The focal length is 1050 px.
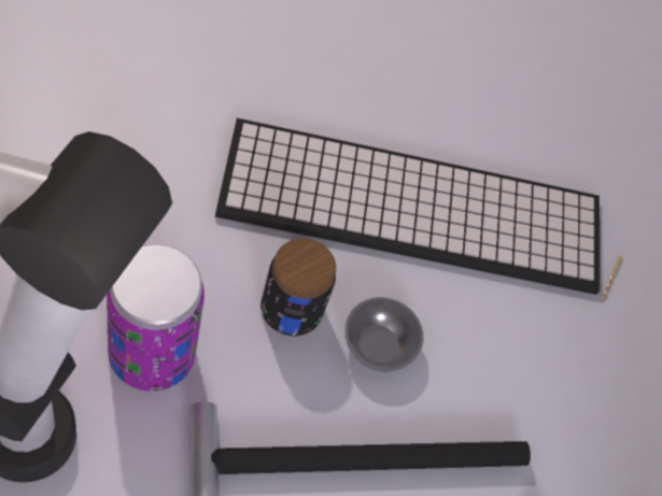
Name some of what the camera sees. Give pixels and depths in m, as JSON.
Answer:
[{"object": "bowl", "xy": [383, 334], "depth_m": 1.101}, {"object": "jar", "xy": [298, 286], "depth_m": 1.005}, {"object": "keyboard", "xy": [411, 207], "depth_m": 1.172}, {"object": "hammer", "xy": [322, 458], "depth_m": 1.000}]

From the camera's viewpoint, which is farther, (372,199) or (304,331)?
(372,199)

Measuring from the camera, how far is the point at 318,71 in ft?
4.161

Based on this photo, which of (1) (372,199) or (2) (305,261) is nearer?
(2) (305,261)

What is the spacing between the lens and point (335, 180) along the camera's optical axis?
3.859 ft

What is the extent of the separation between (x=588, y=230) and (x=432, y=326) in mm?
227

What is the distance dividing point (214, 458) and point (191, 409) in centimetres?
5.6

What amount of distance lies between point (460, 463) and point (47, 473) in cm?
39.0

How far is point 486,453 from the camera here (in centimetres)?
103.1

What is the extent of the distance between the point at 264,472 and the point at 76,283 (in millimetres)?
478

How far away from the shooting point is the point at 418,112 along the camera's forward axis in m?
1.264

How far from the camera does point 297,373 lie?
106.6 centimetres

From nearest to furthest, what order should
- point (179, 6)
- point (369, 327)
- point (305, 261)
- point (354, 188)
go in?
1. point (305, 261)
2. point (369, 327)
3. point (354, 188)
4. point (179, 6)

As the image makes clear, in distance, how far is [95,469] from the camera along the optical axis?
983 millimetres

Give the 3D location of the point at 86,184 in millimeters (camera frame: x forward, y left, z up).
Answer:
(562, 130, 34)

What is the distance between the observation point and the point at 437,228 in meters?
1.164

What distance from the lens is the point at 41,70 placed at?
1.199 m

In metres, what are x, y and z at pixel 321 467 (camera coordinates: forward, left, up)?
(1.001, 0.009, -0.209)
